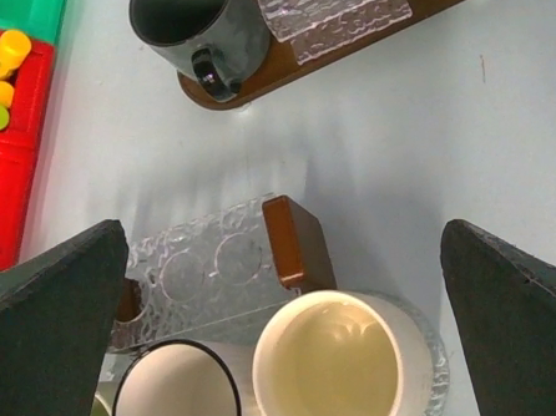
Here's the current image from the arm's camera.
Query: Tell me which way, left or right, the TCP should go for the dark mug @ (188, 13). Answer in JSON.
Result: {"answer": "left"}
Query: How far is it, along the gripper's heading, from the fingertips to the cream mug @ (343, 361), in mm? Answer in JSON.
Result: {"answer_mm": 51}
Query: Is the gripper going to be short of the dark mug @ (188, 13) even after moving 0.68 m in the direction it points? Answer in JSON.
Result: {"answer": false}
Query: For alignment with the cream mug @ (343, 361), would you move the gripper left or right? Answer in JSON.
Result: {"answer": "right"}
